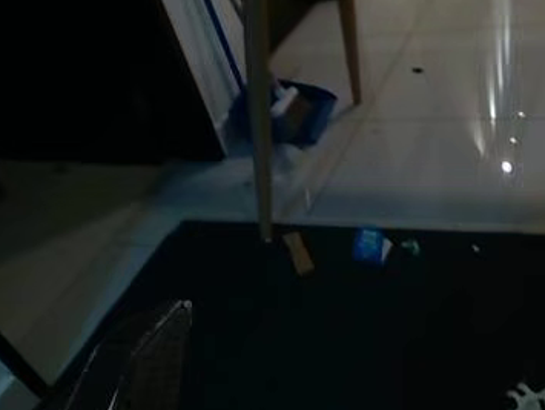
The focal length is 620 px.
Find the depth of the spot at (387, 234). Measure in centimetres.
122.7 centimetres
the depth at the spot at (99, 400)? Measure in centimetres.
7.9 centimetres
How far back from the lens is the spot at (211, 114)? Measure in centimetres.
161.1 centimetres
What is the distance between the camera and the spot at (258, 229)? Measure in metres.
1.371 metres
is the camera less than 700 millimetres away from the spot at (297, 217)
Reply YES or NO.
NO
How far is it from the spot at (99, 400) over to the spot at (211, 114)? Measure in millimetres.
1558 millimetres
